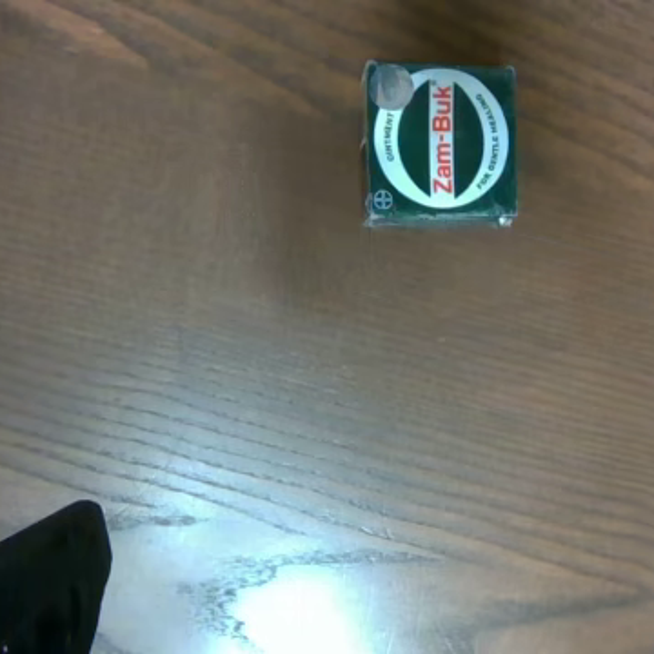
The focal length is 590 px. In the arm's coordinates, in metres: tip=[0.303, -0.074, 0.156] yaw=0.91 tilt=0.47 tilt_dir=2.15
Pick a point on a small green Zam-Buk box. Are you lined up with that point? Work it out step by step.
Small green Zam-Buk box: at (438, 148)
Spot straight below the gripper: (327, 401)
Offset right in the image ≈ 0.043 m
Offset up in the image ≈ 0.107 m
Image right, in the arm's axes = (cos(yaw), sin(yaw)) = (cos(0.91), sin(0.91)) = (0.614, 0.790)
Image up, in the arm's axes = (-sin(yaw), cos(yaw)) = (-0.790, 0.614)
Move = offset right · image right + offset up · image up = 0.043 · (0.614, 0.790) + 0.107 · (-0.790, 0.614) = (-0.058, 0.100) m
Target = tip + move = (0.303, -0.074) + (-0.058, 0.100) = (0.245, 0.026) m
Length of the move = √((-0.058)² + 0.100²) = 0.116 m
Lined up (within 0.02 m)? 0.116 ≥ 0.02, so no
